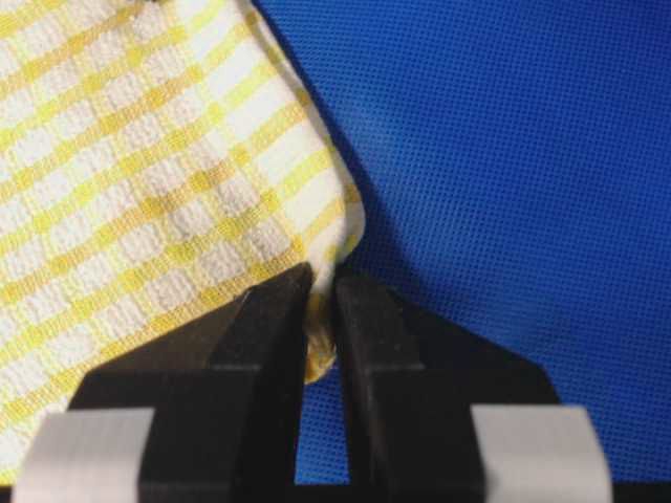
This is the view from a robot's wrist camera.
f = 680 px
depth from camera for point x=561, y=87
roughly 0.172 m
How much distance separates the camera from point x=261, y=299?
roughly 0.123 m
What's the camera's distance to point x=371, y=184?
roughly 0.171 m
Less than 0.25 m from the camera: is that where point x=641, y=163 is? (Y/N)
Y
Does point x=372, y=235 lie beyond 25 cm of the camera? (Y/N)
N
